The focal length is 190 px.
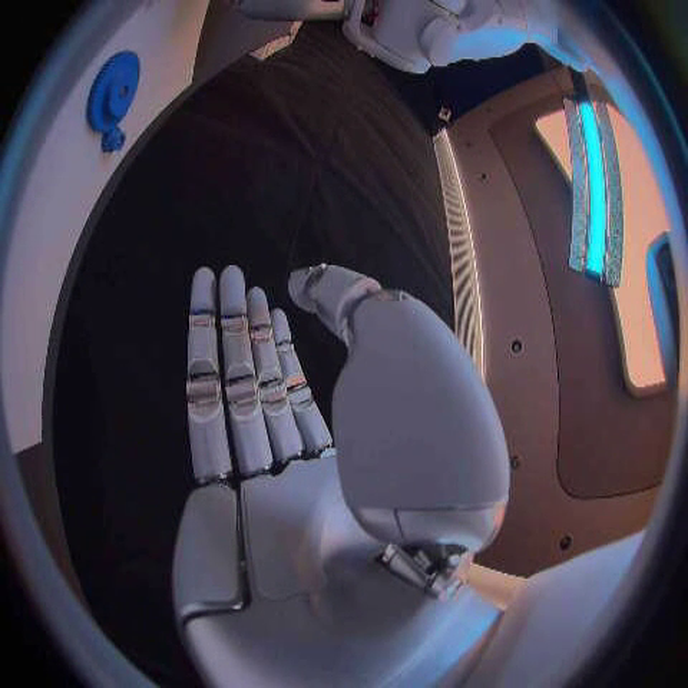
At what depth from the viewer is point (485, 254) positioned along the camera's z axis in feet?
4.50
